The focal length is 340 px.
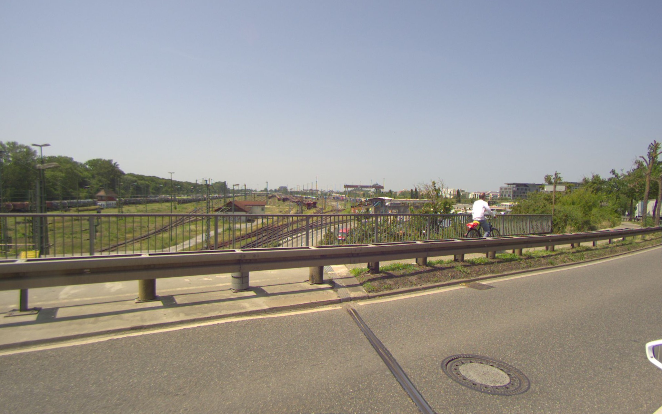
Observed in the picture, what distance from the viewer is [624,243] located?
44.0ft

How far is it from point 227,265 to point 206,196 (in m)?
49.6

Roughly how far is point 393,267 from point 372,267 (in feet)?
2.31

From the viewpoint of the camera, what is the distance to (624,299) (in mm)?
5911

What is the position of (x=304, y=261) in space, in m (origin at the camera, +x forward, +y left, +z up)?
(5.70, 0.48, -0.84)

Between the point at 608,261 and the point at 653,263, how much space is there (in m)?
1.09

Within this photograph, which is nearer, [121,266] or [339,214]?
[121,266]

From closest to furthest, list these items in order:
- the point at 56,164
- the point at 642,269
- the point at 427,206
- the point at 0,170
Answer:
1. the point at 642,269
2. the point at 56,164
3. the point at 427,206
4. the point at 0,170

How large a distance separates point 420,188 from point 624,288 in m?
14.0

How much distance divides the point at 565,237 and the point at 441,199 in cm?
939

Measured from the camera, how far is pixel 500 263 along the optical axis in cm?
835

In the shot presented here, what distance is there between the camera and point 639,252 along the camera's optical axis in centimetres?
1200

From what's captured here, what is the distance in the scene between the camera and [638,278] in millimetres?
7570

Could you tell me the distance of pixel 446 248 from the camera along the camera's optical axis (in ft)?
24.8

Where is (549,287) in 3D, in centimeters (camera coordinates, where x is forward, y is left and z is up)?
(658, -418, -146)

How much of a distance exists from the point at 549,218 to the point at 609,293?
13308 millimetres

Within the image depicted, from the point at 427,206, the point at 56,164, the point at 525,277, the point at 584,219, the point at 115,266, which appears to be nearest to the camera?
the point at 115,266

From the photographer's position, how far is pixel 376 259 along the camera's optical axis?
6501 millimetres

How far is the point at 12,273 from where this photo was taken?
3.81 m

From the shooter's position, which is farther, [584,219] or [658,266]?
[584,219]

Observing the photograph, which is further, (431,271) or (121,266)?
(431,271)

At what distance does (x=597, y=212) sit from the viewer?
32.8 m

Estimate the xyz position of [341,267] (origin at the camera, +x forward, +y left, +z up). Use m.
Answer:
(7.23, -0.16, -1.20)
